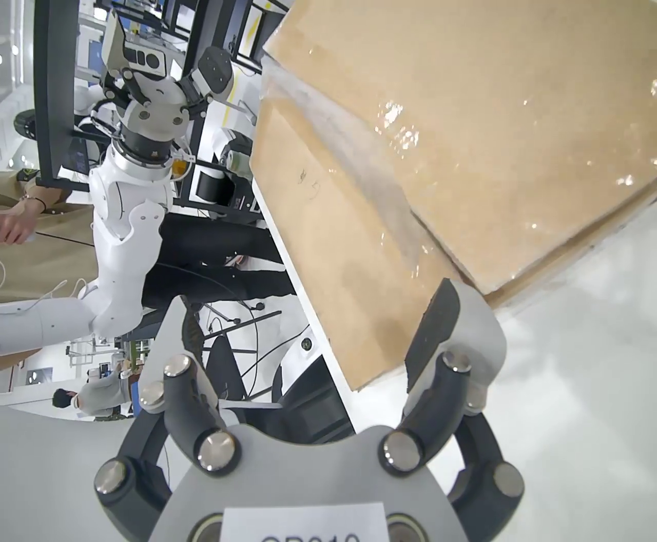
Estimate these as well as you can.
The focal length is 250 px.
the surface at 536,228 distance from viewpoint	9.8 centimetres
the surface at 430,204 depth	13.4 centimetres
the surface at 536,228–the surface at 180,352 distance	14.6 centimetres
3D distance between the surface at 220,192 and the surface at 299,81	119.5 centimetres
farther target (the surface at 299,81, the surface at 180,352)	The surface at 299,81
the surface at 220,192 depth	128.6 centimetres
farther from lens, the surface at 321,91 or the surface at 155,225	The surface at 155,225
